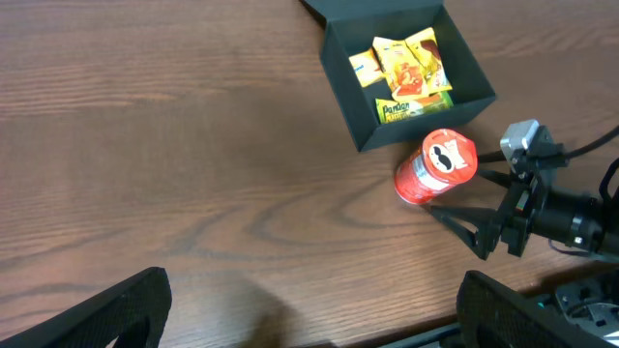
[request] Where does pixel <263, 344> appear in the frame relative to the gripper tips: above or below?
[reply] Below.
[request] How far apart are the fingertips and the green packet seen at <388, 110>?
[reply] Roughly 0.419 m.
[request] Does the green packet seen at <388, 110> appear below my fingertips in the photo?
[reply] No.
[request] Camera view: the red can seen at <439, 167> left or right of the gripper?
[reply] Right.
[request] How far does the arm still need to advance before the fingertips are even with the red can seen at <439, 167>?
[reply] Roughly 0.264 m.
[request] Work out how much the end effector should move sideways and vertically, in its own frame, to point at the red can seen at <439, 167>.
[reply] 0.150 m right, then 0.083 m down.
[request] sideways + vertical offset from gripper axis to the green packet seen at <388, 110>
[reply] 0.116 m right, then 0.051 m down.
